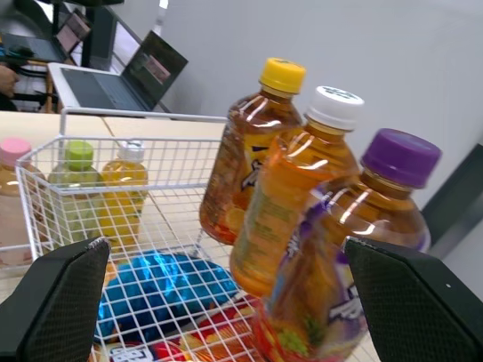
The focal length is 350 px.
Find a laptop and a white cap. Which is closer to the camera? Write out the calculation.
Laptop: pixel (132, 91), depth ≈ 117.9 cm
White cap: pixel (334, 107), depth ≈ 19.6 cm
Depths: 19.6 < 117.9
Answer: white cap
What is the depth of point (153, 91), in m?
1.097
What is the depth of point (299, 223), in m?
0.189
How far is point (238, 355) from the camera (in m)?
0.290
